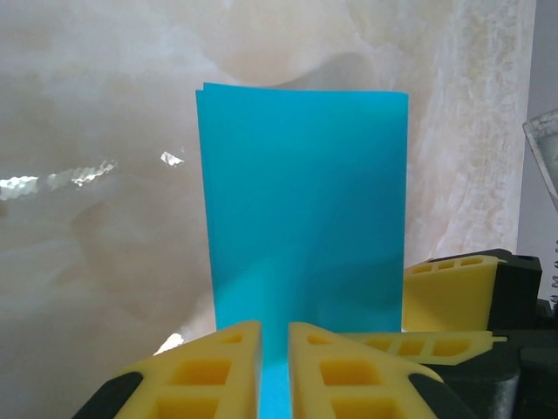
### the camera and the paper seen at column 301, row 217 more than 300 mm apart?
no

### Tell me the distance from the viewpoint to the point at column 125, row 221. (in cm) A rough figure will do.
8 cm

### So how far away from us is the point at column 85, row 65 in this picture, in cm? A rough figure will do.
7 cm

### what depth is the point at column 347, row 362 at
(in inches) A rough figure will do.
3 in

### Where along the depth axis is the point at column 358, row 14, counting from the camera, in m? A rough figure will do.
0.14 m

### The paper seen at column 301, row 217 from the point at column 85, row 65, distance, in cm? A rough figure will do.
7 cm

